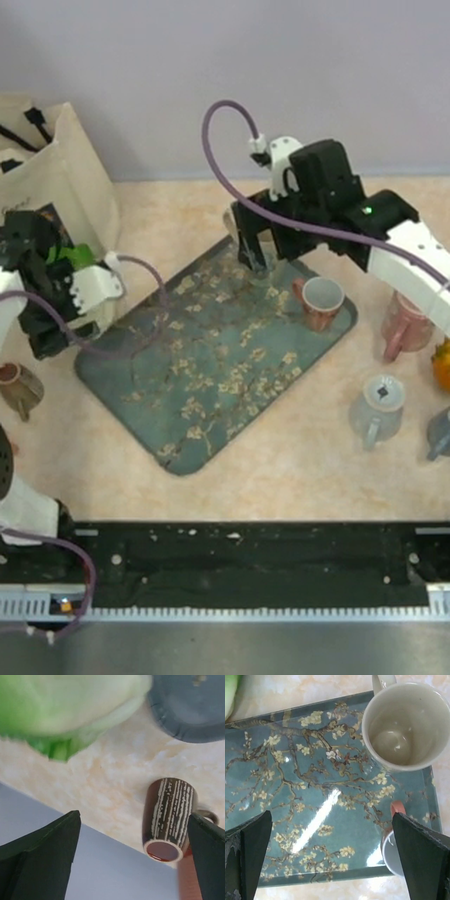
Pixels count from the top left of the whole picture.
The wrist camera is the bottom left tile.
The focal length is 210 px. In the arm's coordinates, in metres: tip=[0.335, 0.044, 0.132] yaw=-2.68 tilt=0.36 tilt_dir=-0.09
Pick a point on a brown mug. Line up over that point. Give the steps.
Brown mug: pixel (167, 817)
Where the gripper would land: (163, 746)
Error right in the picture ≈ 0.021 m
Error up in the picture ≈ -0.050 m
Picture right, in the arm's axes = (cos(yaw), sin(yaw)) = (cos(-2.68), sin(-2.68)) = (-0.895, -0.445)
Picture up, in the arm's axes = (-sin(yaw), cos(yaw)) = (0.445, -0.895)
Move = error right × picture right + error up × picture up = 0.021 × (-0.895, -0.445) + (-0.050) × (0.445, -0.895) = (-0.041, 0.035) m
Goal = tip + move = (0.335, 0.044) + (-0.041, 0.035) = (0.294, 0.079) m
Length of the move = √((-0.041)² + 0.035²) = 0.054 m
Lined up before moving (within 0.02 m)? 0.054 ≥ 0.02, so no
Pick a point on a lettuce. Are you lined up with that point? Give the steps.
Lettuce: pixel (35, 708)
Where the gripper would land: (163, 746)
Error right in the picture ≈ -0.080 m
Error up in the picture ≈ 0.061 m
Picture right, in the arm's axes = (cos(yaw), sin(yaw)) = (cos(-2.68), sin(-2.68)) = (-0.895, -0.445)
Picture up, in the arm's axes = (-sin(yaw), cos(yaw)) = (0.445, -0.895)
Move = error right × picture right + error up × picture up = -0.080 × (-0.895, -0.445) + 0.061 × (0.445, -0.895) = (0.099, -0.019) m
Goal = tip + move = (0.335, 0.044) + (0.099, -0.019) = (0.434, 0.025) m
Length of the move = √(0.099² + (-0.019)²) = 0.101 m
Lined up (within 0.02 m)? 0.101 ≥ 0.02, so no
